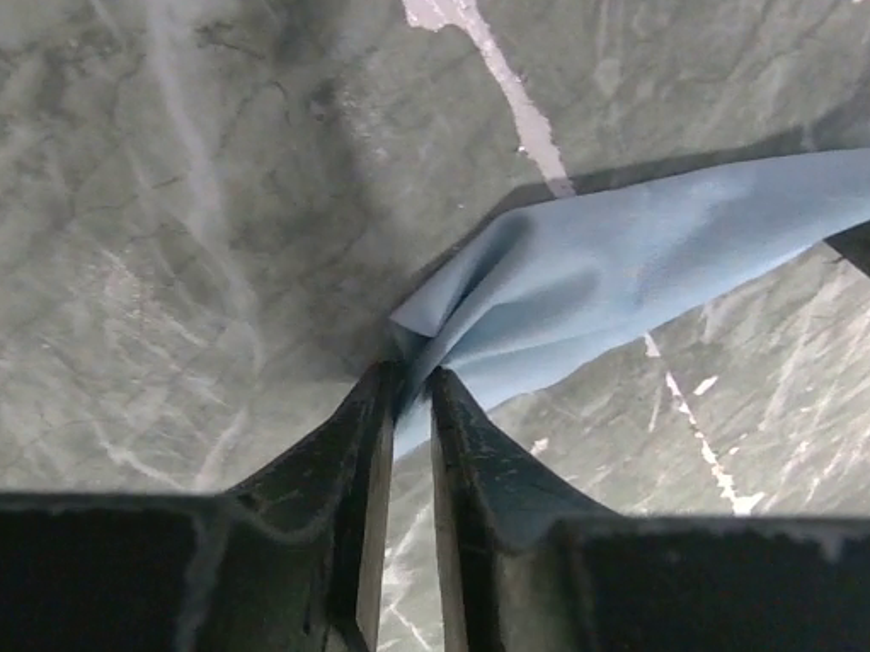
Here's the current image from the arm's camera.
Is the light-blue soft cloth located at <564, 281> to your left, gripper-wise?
No
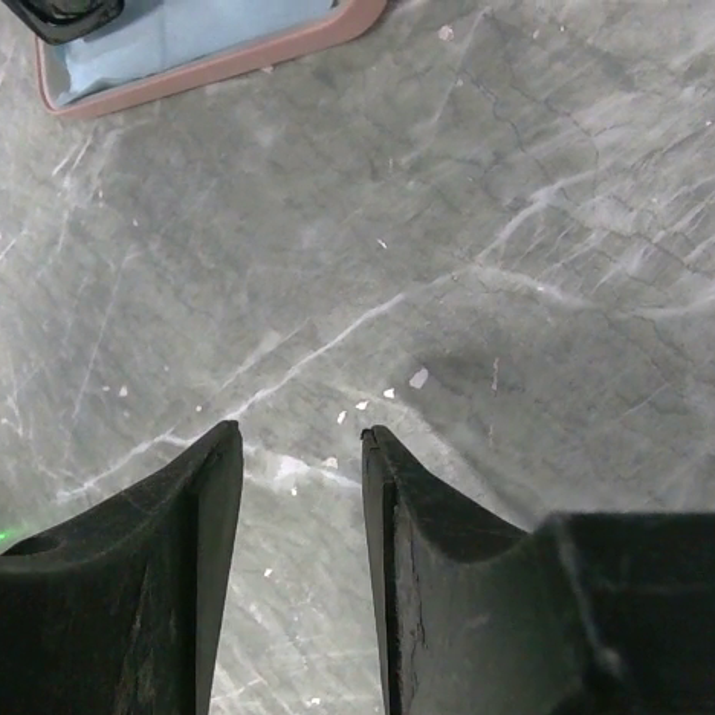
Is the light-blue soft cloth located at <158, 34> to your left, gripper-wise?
Yes
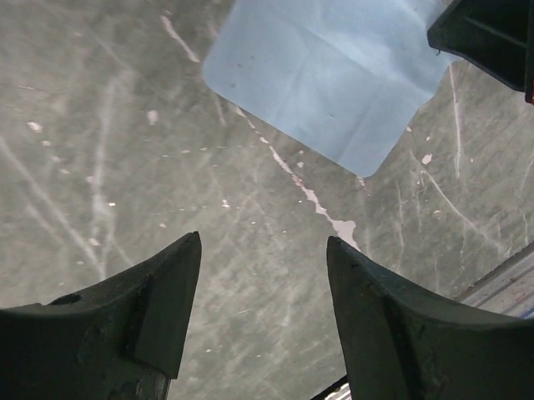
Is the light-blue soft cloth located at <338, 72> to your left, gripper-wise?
No
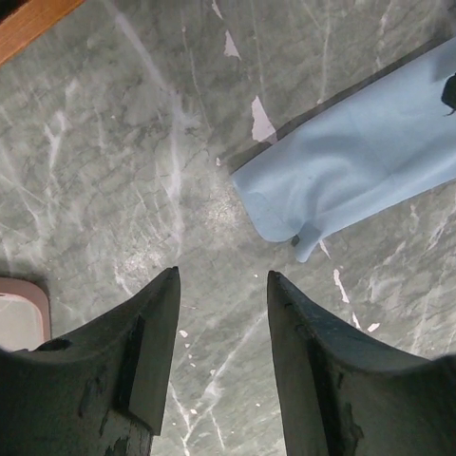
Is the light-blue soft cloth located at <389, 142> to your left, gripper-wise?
No
